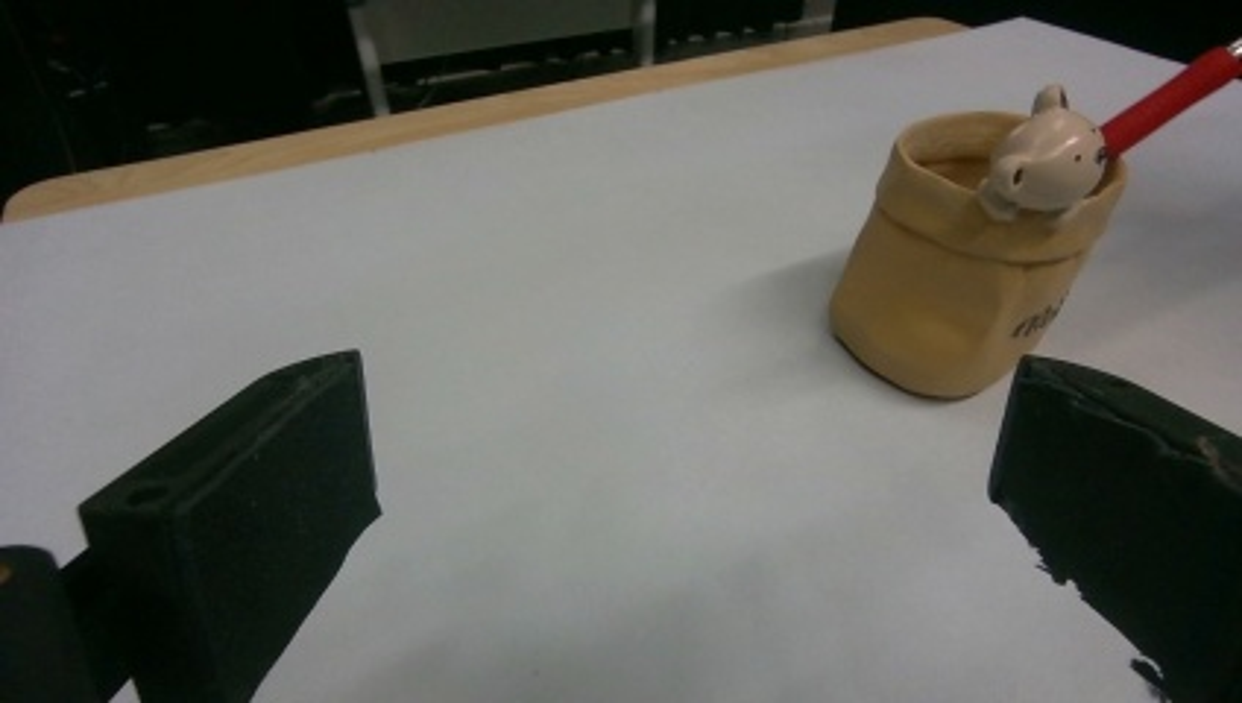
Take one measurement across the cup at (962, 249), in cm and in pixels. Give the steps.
Physical size: about 7.3 cm
Edge pixels: (874, 205), (1065, 300)
Apparent size = sqrt((1065 - 874)^2 + (300 - 205)^2) = 213 px
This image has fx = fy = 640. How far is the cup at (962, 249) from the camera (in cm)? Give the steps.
Distance = focal length * physical size / apparent size = 640 * 7.3 / 213 = 21.9 cm
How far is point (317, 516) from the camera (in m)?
0.074
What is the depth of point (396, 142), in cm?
42.7
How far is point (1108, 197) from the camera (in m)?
0.194
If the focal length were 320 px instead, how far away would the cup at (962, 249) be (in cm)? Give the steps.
Distance = focal length * physical size / apparent size = 320 * 7.3 / 213 = 11.0 cm
